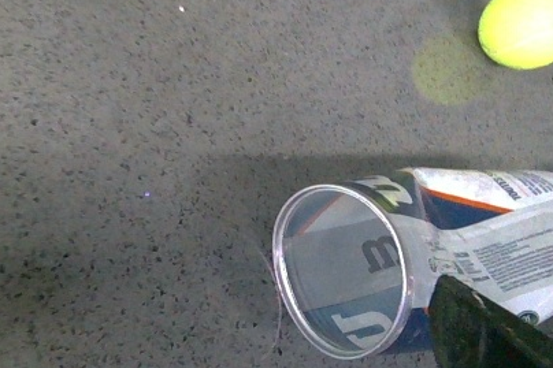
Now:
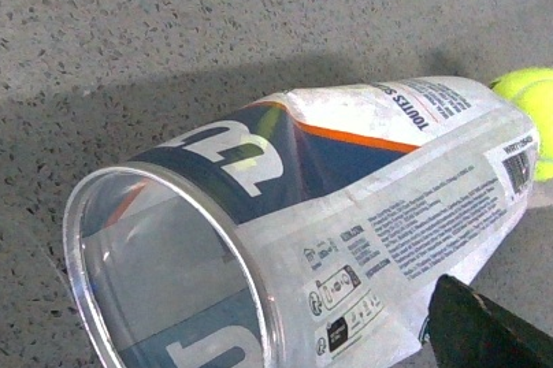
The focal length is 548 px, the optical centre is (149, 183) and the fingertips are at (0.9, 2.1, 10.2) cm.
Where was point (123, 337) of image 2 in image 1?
[304, 304]
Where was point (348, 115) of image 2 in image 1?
[458, 186]
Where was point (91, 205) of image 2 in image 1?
[292, 216]
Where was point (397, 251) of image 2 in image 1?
[495, 273]
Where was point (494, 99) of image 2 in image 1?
out of view
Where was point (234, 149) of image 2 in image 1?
[384, 186]
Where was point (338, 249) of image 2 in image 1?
[451, 262]
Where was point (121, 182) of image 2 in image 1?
[315, 200]
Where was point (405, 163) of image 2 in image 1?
[502, 219]
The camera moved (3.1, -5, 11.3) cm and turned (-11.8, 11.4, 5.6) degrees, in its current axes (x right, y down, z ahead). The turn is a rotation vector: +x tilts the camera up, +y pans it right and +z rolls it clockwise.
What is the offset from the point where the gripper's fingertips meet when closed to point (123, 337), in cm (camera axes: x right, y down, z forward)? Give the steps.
In image 1: (304, 304)
Lens distortion: small
Corrected for the turn = (304, 304) rotated by (11.8, -11.4, -5.6) degrees = (194, 177)
Shift in y = 177 - 337 = -160 px
Pixels from centre = 177 - 183 = -6 px
Depth = (focal length × move down - pixels from centre × move ahead) / shift = (548 × (-5) - (-6) × 11.3) / (-160) = (-2740 - (-67.8)) / (-160) = -2672.2 / (-160) = 16.7 cm
Right of the camera = (x - centre x) × depth / focal length = (123 - 149) × 16.7 / 548 = -0.8 cm
Down from the camera = (y - centre y) × depth / focal length = (337 - 183) × 16.7 / 548 = 4.7 cm
From the fingertips = (right, down, depth) - fingertips = (-0.8, 4.7, 16.7) - (0.9, 2.1, 10.2) = (-1.7, 2.6, 6.5) cm
Between the fingers? no
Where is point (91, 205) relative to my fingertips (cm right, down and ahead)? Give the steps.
In image 1: (292, 216)
Lens distortion: small
Corrected for the turn = (292, 216) rotated by (11.8, -11.4, -5.6) degrees = (178, 94)
Shift in y = 94 - 205 = -111 px
Pixels from centre = 94 - 183 = -89 px
Depth = (focal length × move down - pixels from centre × move ahead) / shift = (548 × (-5) - (-89) × 11.3) / (-111) = (-2740 - (-1005.7)) / (-111) = -1734.3 / (-111) = 15.6 cm
Right of the camera = (x - centre x) × depth / focal length = (91 - 149) × 15.6 / 548 = -1.7 cm
Down from the camera = (y - centre y) × depth / focal length = (205 - 183) × 15.6 / 548 = 0.6 cm
From the fingertips = (right, down, depth) - fingertips = (-1.7, 0.6, 15.6) - (0.9, 2.1, 10.2) = (-2.6, -1.5, 5.4) cm
Between the fingers? no
